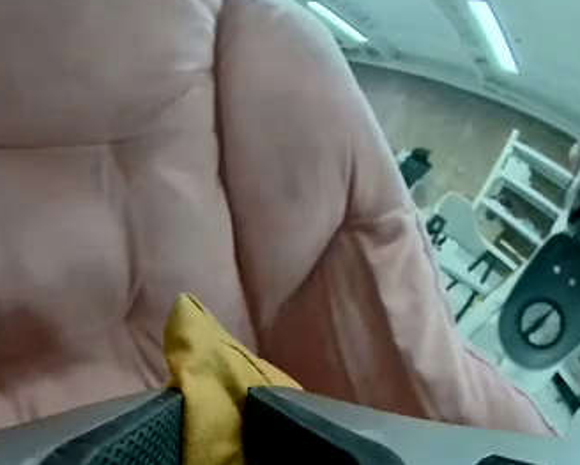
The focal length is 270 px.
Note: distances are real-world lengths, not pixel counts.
The Euclidean distance from the spot at pixel (262, 237) to the spot at pixel (211, 228) measures 5.2 cm.
The distance between the lens and the spot at pixel (211, 228) is 22.7 cm.
Between the spot at pixel (6, 416) and the spot at pixel (152, 326), the distance is 12.9 cm.
Of the spot at pixel (87, 225) and the spot at pixel (152, 326), the more remote from the camera is the spot at pixel (152, 326).
Of the spot at pixel (94, 234) and the spot at pixel (411, 124), the one nearer the lens is the spot at pixel (94, 234).
Of the two, the spot at pixel (6, 416) and the spot at pixel (262, 237), the one nearest the camera is the spot at pixel (6, 416).
Going straight from the spot at pixel (411, 124) to the spot at pixel (94, 234) covers 535.9 cm.
